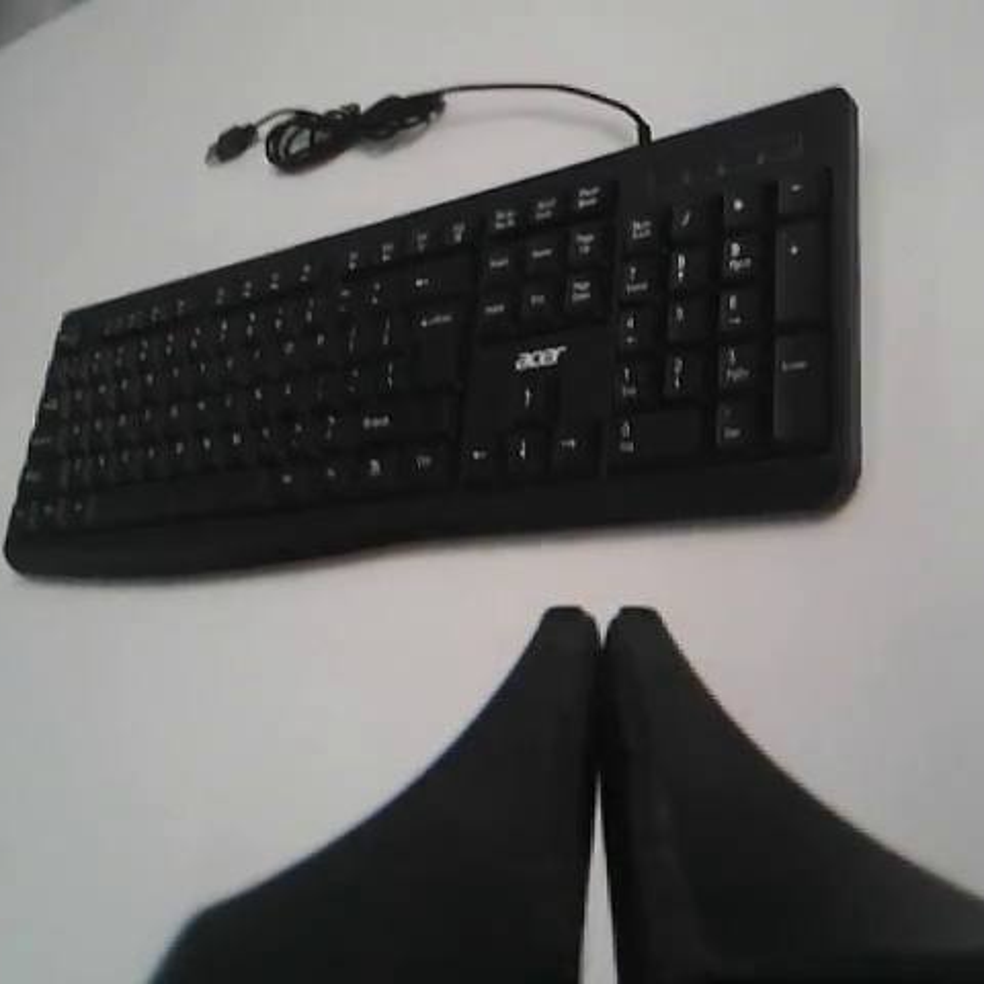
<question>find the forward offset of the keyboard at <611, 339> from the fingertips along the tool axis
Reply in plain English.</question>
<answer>9.4 inches more.</answer>
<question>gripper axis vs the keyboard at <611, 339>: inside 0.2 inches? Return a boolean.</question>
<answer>false</answer>
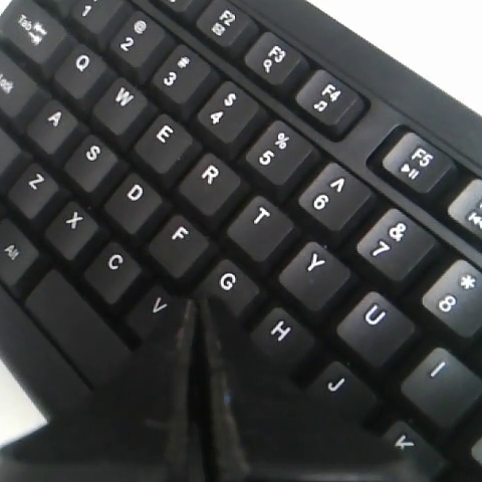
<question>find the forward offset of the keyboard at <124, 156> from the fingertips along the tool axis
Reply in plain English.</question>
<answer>2.0 inches more.</answer>
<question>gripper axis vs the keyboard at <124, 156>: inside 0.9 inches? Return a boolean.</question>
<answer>false</answer>
